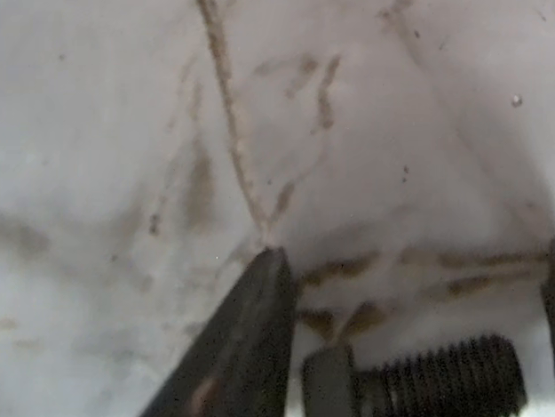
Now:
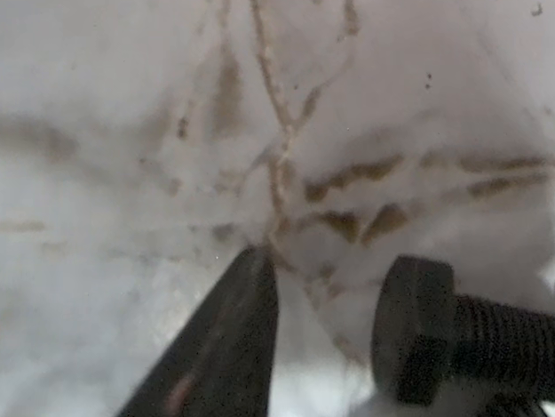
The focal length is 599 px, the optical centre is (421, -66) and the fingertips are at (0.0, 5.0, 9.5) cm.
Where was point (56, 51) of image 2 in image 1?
[27, 146]
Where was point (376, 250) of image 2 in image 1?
[354, 349]
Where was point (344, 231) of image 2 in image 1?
[320, 330]
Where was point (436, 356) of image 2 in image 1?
out of view
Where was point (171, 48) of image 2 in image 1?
[143, 143]
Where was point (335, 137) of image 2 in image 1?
[309, 233]
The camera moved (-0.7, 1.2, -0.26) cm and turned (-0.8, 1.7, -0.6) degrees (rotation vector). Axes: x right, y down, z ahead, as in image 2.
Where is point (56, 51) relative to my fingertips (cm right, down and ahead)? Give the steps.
Match in image 1: (27, 146)
Lens distortion: small
With the camera's turn undone = (27, 146) rotated by (0.8, -1.7, 0.6) degrees = (1, 137)
Parallax in y = 137 − 51 = 86 px
Pixels from centre = 137 − (-66) = 203 px
Depth = (focal length × move down − pixels from centre × move ahead) ÷ parallax = (599 × 1.2 − 203 × (-0.26)) ÷ 86 = (718.8 − (-52.78)) ÷ 86 = 771.58 ÷ 86 = 9.0 cm
Right of the camera ≈ -5.5 cm
Down from the camera ≈ 1.6 cm
Offset = (right, down, depth) − fingertips = (-5.5, 1.6, 9.0) − (0.0, 5.0, 9.5) = (-5.5, -3.4, -0.5) cm
Between the fingers? no
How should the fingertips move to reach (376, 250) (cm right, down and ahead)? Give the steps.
Match in image 1: (354, 349)
Lens distortion: small
With the camera's turn undone = (354, 349) rotated by (0.8, -1.7, 0.6) degrees = (332, 337)
Parallax in y = 337 − 250 = 87 px
Pixels from centre = 337 − (-66) = 403 px
Depth = (focal length × move down − pixels from centre × move ahead) ÷ parallax = (599 × 1.2 − 403 × (-0.26)) ÷ 87 = (718.8 − (-104.78)) ÷ 87 = 823.58 ÷ 87 = 9.5 cm
Right of the camera ≈ -0.7 cm
Down from the camera ≈ 4.7 cm
Offset = (right, down, depth) − fingertips = (-0.7, 4.7, 9.5) − (0.0, 5.0, 9.5) = (-0.7, -0.3, 0.0) cm
Between the fingers? yes
